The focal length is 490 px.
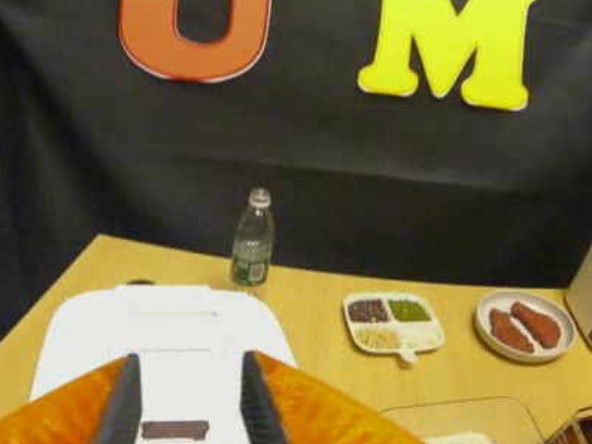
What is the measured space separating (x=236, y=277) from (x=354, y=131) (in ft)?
1.214

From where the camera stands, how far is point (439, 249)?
98.0cm

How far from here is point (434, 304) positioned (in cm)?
82.1

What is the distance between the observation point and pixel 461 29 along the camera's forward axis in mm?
780

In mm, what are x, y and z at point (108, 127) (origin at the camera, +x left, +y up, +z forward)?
(354, 199, 831)

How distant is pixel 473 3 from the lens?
0.756 m

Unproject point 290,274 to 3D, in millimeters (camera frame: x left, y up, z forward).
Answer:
(9, -111, 876)

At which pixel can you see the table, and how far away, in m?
[449,383], 0.627 m

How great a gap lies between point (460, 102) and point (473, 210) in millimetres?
252

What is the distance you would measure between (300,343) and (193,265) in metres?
0.263

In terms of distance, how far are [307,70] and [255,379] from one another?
30.01 inches

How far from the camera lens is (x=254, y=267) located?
0.729 metres

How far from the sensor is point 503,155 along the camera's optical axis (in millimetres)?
887

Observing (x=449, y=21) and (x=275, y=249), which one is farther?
(x=275, y=249)

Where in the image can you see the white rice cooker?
(181, 383)

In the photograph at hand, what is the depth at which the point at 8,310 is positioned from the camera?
927mm

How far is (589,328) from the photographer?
2.410 feet
